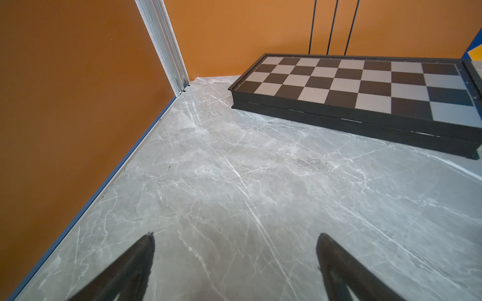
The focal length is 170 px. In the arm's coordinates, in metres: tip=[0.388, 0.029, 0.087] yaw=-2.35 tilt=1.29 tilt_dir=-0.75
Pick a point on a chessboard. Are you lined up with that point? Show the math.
Chessboard: at (412, 95)
Where the gripper would land, going straight down: (247, 276)
Gap right in the image ≈ 0.219 m
Gap up in the image ≈ 0.158 m
Image right, in the arm's axes = (cos(yaw), sin(yaw)) = (cos(-2.35), sin(-2.35)) = (-0.703, -0.711)
Image up, in the arm's axes = (-sin(yaw), cos(yaw)) = (0.711, -0.703)
Move = gap right · image right + gap up · image up = 0.219 · (-0.703, -0.711) + 0.158 · (0.711, -0.703) = (-0.042, -0.267) m
Target = tip + move = (0.388, 0.029) + (-0.042, -0.267) = (0.346, -0.238) m
Distance to move = √((-0.042)² + (-0.267)²) = 0.270 m
Lined up (within 0.02 m)? 0.270 ≥ 0.02, so no
